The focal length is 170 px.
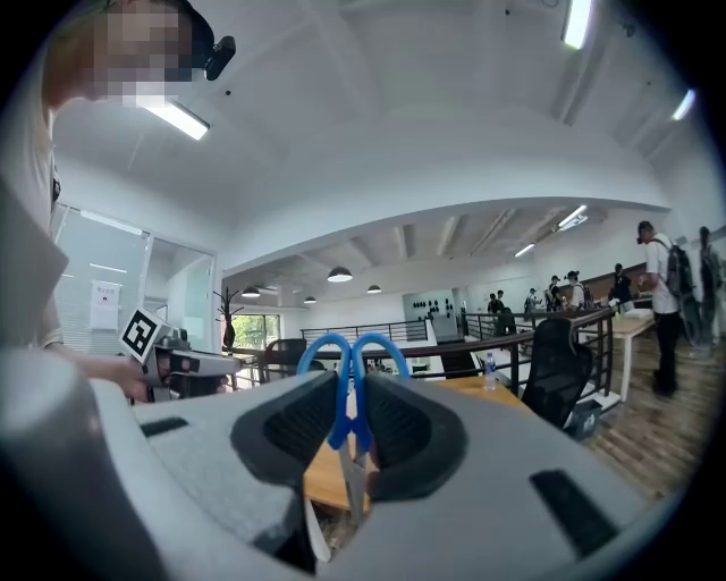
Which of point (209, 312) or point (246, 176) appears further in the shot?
point (246, 176)

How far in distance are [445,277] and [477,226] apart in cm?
232.0

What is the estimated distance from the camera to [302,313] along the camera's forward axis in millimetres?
7225

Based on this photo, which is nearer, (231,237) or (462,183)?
(462,183)

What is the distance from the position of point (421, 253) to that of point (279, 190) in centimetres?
548.6

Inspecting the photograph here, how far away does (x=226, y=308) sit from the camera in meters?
1.678

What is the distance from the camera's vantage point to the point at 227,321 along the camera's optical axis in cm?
166.0

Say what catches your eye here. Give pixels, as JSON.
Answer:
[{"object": "blue-handled scissors", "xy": [339, 420]}]

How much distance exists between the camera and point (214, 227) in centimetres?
196.9

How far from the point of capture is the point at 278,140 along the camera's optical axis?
5.619 ft

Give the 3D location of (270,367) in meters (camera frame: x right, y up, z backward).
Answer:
(-0.609, -0.573, -1.101)

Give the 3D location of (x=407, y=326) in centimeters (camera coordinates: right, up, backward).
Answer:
(208.7, -150.4, -646.4)

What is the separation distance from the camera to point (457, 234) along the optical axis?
4.656 metres

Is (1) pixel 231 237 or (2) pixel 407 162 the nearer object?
(2) pixel 407 162

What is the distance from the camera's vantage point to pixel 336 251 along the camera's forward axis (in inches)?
197.46

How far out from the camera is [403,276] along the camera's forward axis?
254.85 inches

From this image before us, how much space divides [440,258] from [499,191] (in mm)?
5367

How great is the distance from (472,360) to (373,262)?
482.8cm
